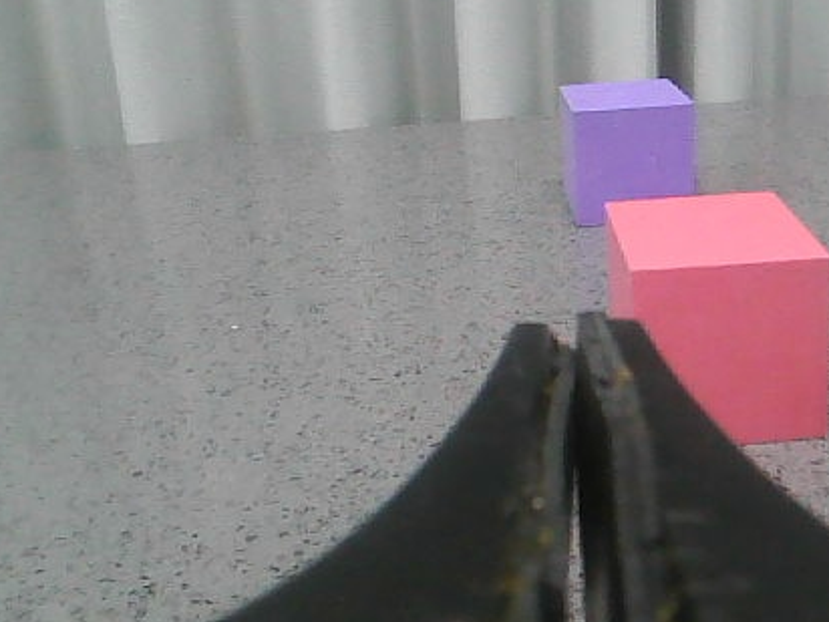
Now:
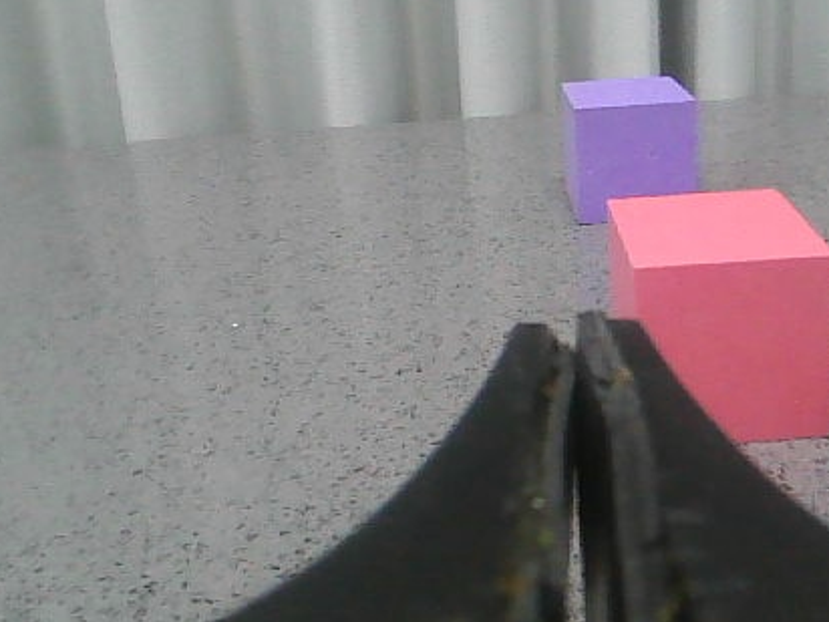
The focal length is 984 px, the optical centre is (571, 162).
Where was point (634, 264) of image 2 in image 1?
[632, 266]
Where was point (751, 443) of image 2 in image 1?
[748, 445]
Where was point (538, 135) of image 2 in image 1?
[536, 138]
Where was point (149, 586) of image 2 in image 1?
[149, 587]
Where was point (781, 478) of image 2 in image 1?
[778, 479]
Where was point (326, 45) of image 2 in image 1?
[326, 47]
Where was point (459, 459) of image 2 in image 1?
on the gripper
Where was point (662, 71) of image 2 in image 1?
[660, 74]
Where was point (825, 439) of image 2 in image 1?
[822, 441]
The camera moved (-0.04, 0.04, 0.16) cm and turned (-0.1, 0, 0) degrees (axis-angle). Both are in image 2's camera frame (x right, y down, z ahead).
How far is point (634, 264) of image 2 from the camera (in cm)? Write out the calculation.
Same point in image 1: (632, 266)
Lens distortion: small
Corrected for the turn = (632, 266) rotated by (0.1, 0, 0) degrees = (632, 264)
Disparity in x = 632 − 634 = -2 px, too small to triangulate
Depth by eye ≈ 28.7 cm
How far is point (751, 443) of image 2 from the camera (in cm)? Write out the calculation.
Same point in image 1: (748, 445)
Lens distortion: small
Corrected for the turn = (748, 445) rotated by (0.1, 0, 0) degrees = (748, 443)
Disparity in x = 748 − 751 = -3 px, too small to triangulate
Depth by eye ≈ 30.4 cm
